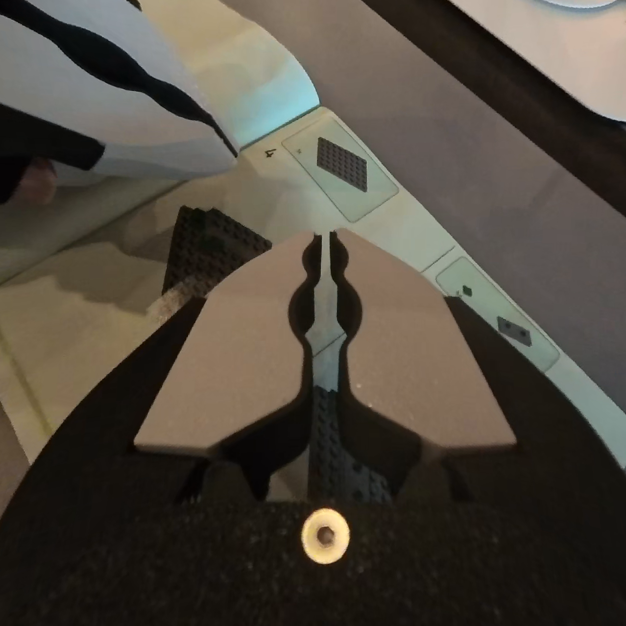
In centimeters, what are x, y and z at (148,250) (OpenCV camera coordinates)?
(-6.9, -2.8, 16.7)

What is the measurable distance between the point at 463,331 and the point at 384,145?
0.444ft

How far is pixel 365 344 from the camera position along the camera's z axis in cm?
8.4

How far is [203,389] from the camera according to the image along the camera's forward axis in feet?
0.250

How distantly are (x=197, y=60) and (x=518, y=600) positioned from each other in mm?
224

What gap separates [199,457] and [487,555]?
4.3 cm

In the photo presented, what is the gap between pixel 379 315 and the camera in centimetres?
9.1

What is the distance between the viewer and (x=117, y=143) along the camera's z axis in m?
0.113

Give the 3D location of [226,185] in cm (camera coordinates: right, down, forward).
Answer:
(-4.0, -6.0, 17.6)

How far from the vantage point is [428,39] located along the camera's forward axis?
21.0 centimetres

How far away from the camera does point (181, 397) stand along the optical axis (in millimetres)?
75

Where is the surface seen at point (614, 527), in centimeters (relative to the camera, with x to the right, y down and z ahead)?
(4.1, 2.9, 5.7)

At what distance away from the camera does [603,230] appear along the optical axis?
176 millimetres

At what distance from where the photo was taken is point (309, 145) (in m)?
0.183

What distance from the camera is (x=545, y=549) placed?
0.171ft

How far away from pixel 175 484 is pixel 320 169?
151mm

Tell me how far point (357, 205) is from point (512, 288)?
77 mm
